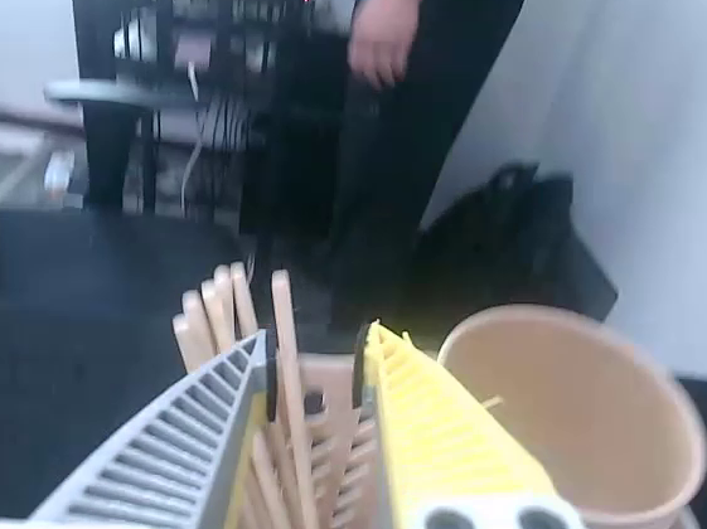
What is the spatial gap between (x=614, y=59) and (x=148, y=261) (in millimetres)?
852

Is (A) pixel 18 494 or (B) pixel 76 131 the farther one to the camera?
(B) pixel 76 131

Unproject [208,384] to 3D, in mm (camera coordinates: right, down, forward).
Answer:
(-27, 23, 108)

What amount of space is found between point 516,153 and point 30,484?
1082 mm

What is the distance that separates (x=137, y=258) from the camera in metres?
0.831

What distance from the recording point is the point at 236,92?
1202mm

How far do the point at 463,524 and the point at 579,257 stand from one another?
1.057 m

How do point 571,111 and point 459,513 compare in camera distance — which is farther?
point 571,111

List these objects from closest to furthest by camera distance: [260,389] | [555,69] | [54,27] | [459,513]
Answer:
1. [459,513]
2. [260,389]
3. [555,69]
4. [54,27]

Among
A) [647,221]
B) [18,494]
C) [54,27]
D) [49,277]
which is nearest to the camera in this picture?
[18,494]

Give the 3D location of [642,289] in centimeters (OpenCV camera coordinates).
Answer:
(45.7, 3.9, 92.8)

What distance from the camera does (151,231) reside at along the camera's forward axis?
0.905 metres

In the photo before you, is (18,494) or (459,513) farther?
(18,494)

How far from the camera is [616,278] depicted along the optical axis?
989 millimetres

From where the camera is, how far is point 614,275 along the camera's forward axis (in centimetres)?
99.4

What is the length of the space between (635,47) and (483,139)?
317 millimetres

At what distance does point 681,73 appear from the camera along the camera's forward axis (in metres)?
0.882

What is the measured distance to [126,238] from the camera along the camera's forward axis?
34.34 inches

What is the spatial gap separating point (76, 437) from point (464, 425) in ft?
1.074

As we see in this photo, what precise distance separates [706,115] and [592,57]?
284mm

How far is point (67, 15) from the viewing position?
183.8 centimetres

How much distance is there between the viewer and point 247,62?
3.872 feet

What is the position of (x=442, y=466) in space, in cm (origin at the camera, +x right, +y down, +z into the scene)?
(1.4, 3.1, 9.0)
